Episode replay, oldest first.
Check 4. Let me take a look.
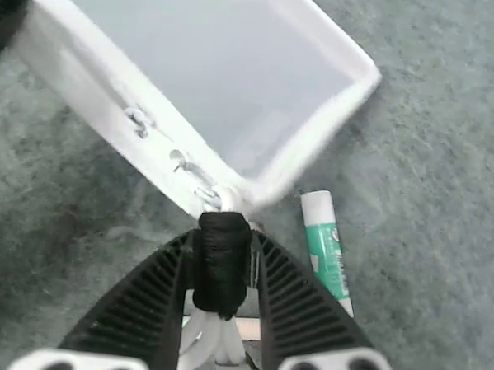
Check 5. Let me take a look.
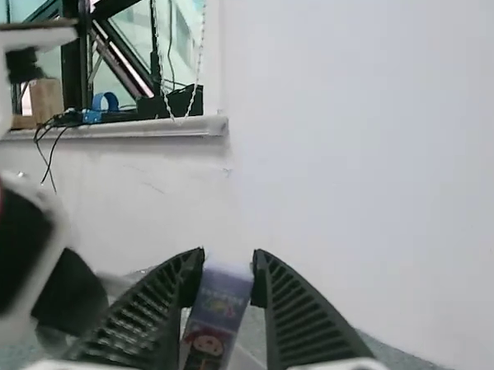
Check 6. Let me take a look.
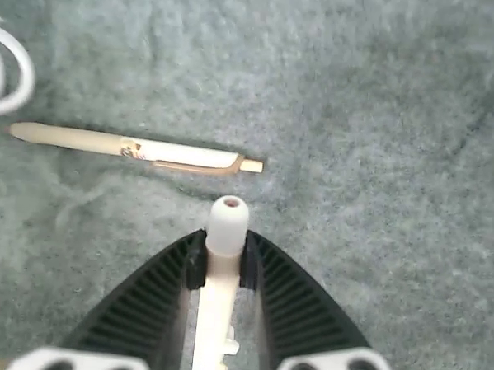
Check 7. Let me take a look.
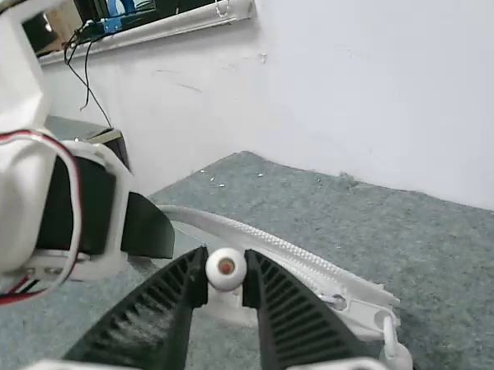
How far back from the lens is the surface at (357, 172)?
Around 515 millimeters
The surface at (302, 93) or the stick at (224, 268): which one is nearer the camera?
The stick at (224, 268)
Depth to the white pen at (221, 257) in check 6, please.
Around 123 millimeters
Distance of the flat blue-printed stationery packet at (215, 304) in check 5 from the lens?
Around 119 millimeters
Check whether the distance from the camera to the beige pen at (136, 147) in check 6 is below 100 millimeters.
No
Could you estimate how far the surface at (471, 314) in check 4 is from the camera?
Around 252 millimeters
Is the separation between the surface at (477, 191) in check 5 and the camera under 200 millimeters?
No
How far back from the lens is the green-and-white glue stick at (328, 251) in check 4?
Around 232 millimeters
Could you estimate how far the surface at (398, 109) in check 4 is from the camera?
Around 286 millimeters
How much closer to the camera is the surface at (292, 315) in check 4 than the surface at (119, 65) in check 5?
964 millimeters
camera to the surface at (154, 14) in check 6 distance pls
Around 193 millimeters
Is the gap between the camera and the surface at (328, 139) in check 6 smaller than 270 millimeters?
Yes
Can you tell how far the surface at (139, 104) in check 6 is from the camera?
Around 205 millimeters
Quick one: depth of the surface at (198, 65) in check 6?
Around 196 millimeters
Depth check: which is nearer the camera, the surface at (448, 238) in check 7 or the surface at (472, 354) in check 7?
The surface at (472, 354) in check 7
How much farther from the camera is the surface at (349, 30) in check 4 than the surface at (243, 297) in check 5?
181 millimeters
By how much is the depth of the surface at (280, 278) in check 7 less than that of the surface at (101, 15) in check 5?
970 millimeters
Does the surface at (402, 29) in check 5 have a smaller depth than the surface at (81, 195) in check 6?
No
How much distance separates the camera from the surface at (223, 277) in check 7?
Around 119 millimeters
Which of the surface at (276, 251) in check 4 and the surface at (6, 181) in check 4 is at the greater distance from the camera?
The surface at (6, 181) in check 4
